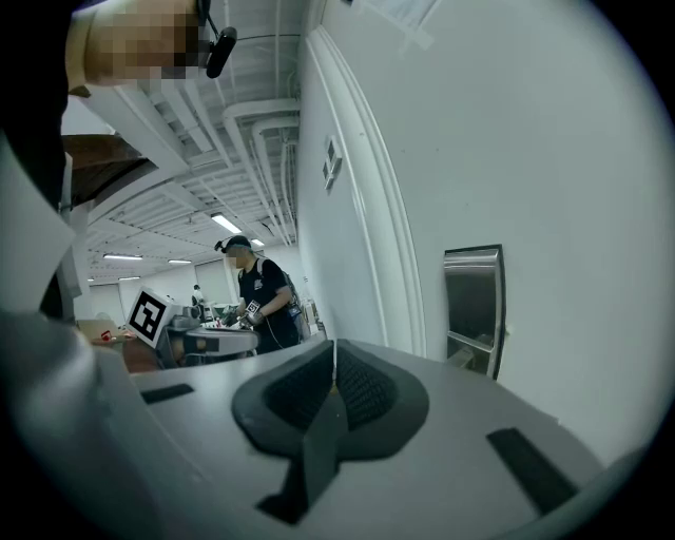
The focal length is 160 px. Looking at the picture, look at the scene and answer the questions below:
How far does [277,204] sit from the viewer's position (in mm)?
2431

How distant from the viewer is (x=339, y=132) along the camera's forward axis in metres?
0.318

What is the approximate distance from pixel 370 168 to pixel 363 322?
45.5 centimetres

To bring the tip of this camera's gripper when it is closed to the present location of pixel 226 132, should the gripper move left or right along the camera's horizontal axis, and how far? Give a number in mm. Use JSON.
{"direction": "left", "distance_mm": 978}

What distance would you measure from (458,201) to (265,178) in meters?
2.092

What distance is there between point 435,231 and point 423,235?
0.023 meters

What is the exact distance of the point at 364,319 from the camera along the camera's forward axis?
51.0 centimetres

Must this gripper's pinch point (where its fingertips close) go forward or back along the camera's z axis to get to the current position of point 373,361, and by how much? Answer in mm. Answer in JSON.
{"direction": "back", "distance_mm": 31}

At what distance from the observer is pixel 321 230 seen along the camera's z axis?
92.7cm

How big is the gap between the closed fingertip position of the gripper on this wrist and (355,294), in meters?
0.449

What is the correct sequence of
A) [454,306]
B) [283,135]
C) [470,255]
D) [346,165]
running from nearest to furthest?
[470,255] → [454,306] → [346,165] → [283,135]

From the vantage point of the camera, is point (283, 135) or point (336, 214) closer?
point (336, 214)

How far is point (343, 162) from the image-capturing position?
41.4cm

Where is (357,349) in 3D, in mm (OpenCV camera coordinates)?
(12, 53, 93)

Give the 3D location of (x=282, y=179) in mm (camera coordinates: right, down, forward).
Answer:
(-697, -1075, 1808)

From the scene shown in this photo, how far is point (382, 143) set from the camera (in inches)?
9.30

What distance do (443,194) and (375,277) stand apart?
0.660ft

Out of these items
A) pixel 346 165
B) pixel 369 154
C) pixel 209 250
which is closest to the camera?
pixel 369 154

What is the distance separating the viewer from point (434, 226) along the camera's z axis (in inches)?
7.45

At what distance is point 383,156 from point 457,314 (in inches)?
10.70

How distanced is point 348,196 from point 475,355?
1.453ft

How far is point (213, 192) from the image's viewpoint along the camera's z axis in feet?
6.233

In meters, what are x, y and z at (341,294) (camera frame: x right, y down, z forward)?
(0.017, 0.143, 0.766)

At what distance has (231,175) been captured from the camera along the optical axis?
1701mm

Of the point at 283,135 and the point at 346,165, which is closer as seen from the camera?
the point at 346,165

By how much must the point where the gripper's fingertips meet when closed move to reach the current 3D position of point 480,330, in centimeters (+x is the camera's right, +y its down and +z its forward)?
(16.3, 1.8, 2.6)
